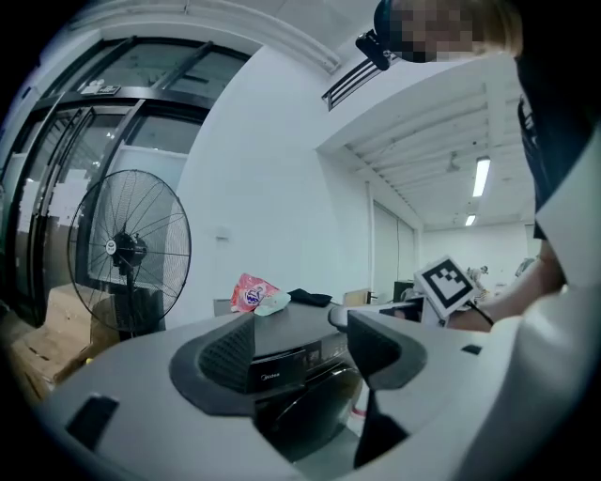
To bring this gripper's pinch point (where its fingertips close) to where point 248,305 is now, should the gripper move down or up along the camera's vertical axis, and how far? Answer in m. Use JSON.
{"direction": "down", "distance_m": 0.224}

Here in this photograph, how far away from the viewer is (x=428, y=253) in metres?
3.639

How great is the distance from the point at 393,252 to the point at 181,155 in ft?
13.333

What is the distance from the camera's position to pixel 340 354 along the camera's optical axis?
420mm

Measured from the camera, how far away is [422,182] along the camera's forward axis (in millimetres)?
2115

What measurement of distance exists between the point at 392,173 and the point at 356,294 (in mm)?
2137

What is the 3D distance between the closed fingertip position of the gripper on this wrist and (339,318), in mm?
57

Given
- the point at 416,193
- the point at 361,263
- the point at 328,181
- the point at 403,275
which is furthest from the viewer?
the point at 403,275

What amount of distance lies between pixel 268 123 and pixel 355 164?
136.3 cm

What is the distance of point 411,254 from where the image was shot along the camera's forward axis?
3762mm

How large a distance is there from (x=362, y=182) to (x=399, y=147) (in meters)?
0.793

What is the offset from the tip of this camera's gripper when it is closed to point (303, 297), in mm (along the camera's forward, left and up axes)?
(683, -1, -279)

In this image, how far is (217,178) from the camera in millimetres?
946

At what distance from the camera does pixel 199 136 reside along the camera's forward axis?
84.7cm

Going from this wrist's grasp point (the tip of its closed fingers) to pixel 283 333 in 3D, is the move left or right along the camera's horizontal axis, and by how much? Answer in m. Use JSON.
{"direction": "left", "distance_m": 0.069}

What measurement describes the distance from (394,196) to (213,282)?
11.489 feet

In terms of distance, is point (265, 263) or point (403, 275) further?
point (403, 275)

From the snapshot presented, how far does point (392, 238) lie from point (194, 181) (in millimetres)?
3622

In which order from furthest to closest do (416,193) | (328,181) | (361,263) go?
(416,193) > (361,263) > (328,181)

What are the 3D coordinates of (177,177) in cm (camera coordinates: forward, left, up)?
(98.5, 114.8, 58.3)

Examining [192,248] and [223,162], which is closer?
[192,248]

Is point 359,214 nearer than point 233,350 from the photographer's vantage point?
No

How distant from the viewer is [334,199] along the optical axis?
1.692 meters

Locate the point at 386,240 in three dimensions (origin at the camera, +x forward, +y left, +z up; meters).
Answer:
(2.801, -1.817, 0.010)

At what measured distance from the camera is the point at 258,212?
1132 mm

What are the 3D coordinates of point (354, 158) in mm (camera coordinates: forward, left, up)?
(1911, -795, 1254)

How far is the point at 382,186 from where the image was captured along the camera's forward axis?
97.20 inches
